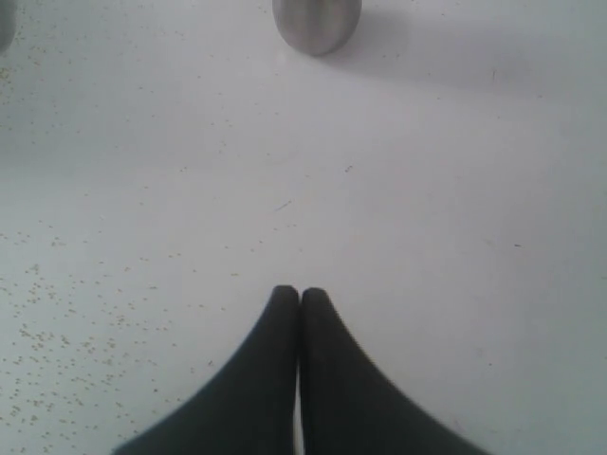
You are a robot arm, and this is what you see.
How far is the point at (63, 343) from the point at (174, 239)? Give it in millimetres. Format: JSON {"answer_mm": 103}
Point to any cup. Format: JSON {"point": [317, 22]}
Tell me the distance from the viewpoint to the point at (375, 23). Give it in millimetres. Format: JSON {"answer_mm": 432}
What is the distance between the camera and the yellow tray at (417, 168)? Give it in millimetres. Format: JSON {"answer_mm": null}
